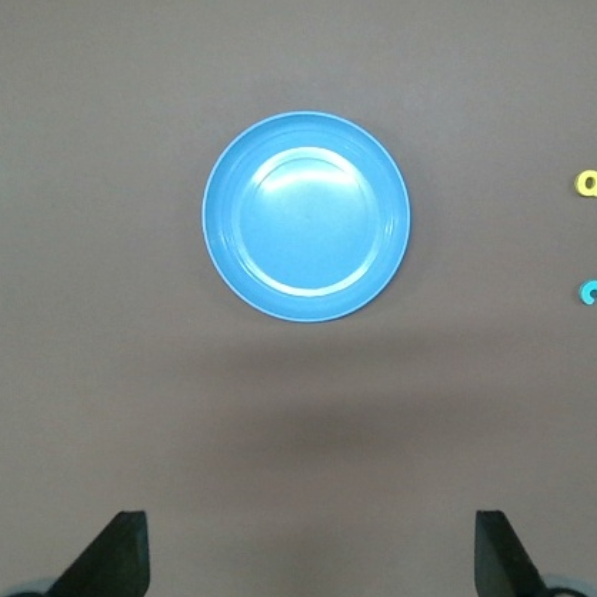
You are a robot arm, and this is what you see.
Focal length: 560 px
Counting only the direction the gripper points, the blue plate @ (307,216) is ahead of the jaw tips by 38.9 cm.
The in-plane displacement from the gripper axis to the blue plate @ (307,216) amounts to 3.0 cm to the left and 12.3 cm up.
